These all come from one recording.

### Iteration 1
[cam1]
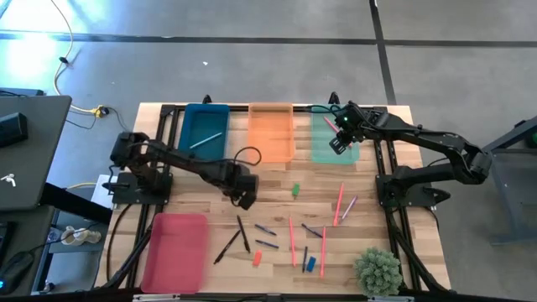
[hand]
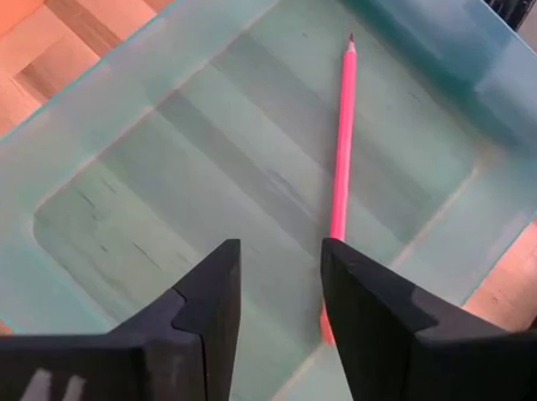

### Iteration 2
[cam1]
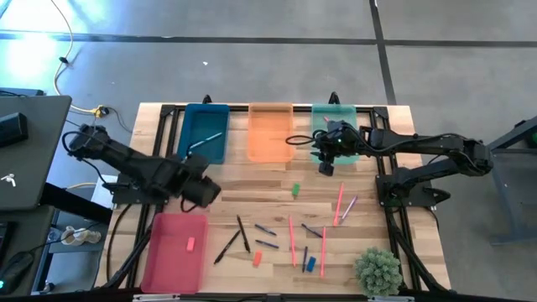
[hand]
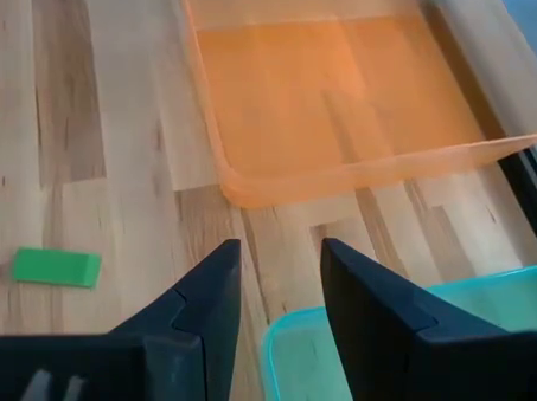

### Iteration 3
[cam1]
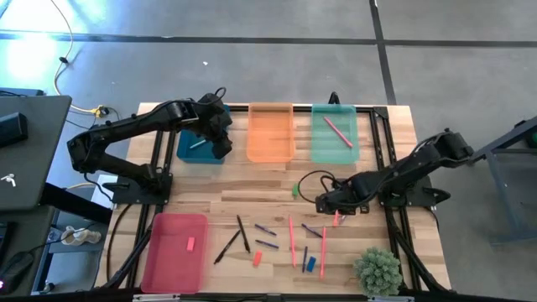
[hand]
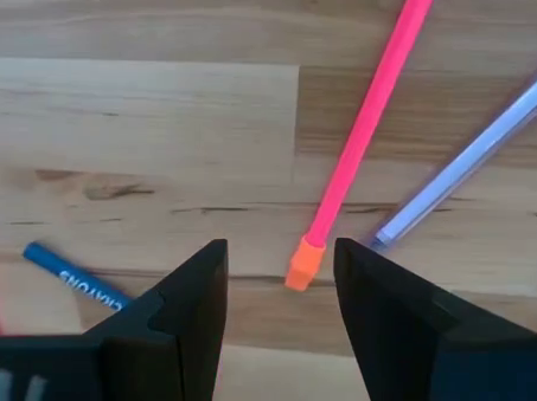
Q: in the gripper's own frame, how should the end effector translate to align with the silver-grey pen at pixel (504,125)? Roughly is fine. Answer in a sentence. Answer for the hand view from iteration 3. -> Aligning the claw with the silver-grey pen at pixel (504,125) in the gripper's frame takes 7 cm to the right and 3 cm up.
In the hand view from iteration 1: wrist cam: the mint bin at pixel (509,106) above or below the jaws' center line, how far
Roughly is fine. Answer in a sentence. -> The vertical component of the mint bin at pixel (509,106)'s offset from the gripper axis, in the wrist image, is 2 cm up.
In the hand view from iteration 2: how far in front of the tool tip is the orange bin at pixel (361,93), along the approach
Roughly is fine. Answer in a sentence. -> The forward distance from the fingertips along the gripper's axis to the orange bin at pixel (361,93) is 25 cm.
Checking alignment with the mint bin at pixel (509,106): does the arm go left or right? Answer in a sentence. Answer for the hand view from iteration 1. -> Compared with the jaws, the mint bin at pixel (509,106) is off to the right.
